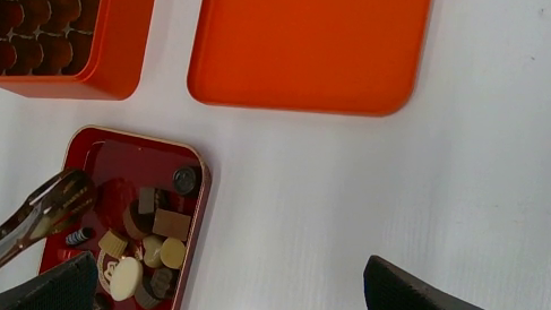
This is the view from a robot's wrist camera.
**Question:** Does dragging the red tray near x=123, y=163 rightward take it away from the middle of the image?
**Answer:** No

**Question:** Suppose two copies of the red tray near x=123, y=163 slid sideways at the same speed in opposite directions. Which way, right or left, is the one that exits the photo last going?
**Answer:** Right

